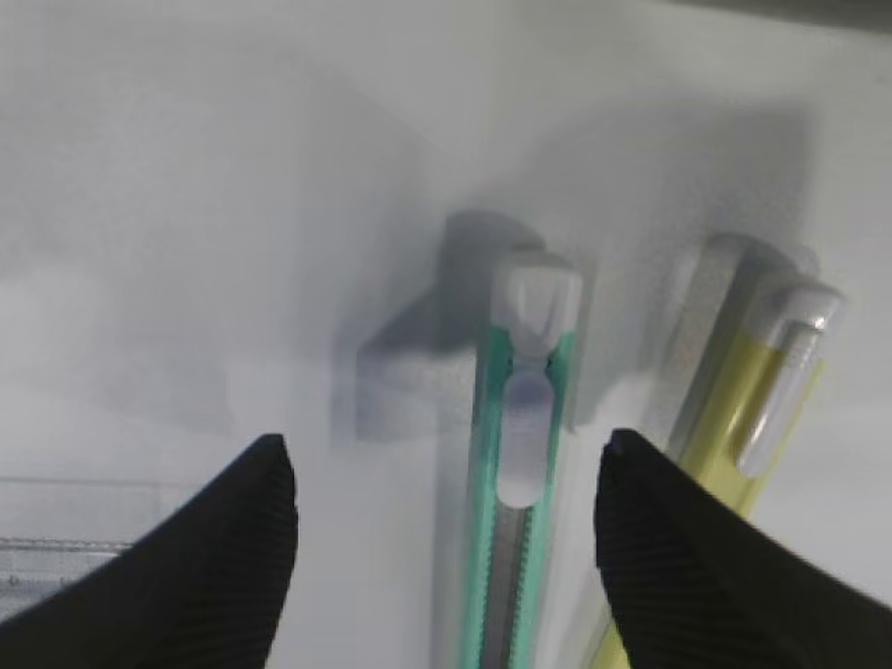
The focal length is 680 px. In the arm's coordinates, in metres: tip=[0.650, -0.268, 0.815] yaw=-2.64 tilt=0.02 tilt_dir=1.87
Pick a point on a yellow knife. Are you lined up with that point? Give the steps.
Yellow knife: pixel (761, 418)
Going straight down, the gripper lands at: (440, 401)
Offset right in the image ~ 0.059 m
Offset up in the image ~ 0.003 m
Image right, in the arm's axes = (cos(yaw), sin(yaw)) = (cos(-2.64), sin(-2.64)) = (-0.877, -0.481)
Image up, in the arm's axes = (-sin(yaw), cos(yaw)) = (0.481, -0.877)
Move = offset right * image right + offset up * image up = 0.059 * (-0.877, -0.481) + 0.003 * (0.481, -0.877) = (-0.050, -0.031) m
Goal = tip + move = (0.650, -0.268) + (-0.050, -0.031) = (0.600, -0.299) m
Length of the move = sqrt((-0.050)**2 + (-0.031)**2) = 0.059 m
Lined up (within 0.02 m)? 0.059 >= 0.02, so no
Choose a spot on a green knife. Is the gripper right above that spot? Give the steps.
Green knife: pixel (517, 473)
Going straight down, the gripper lands at: (440, 401)
Offset right in the image ~ 0.015 m
Offset up in the image ~ -0.007 m
Image right, in the arm's axes = (cos(yaw), sin(yaw)) = (cos(-2.64), sin(-2.64)) = (-0.877, -0.481)
Image up, in the arm's axes = (-sin(yaw), cos(yaw)) = (0.481, -0.877)
Move = offset right * image right + offset up * image up = 0.015 * (-0.877, -0.481) + (-0.007) * (0.481, -0.877) = (-0.017, -0.001) m
Goal = tip + move = (0.650, -0.268) + (-0.017, -0.001) = (0.633, -0.269) m
Length of the move = sqrt((-0.017)**2 + (-0.001)**2) = 0.017 m
Lined up (within 0.02 m)? 0.017 < 0.02, so yes
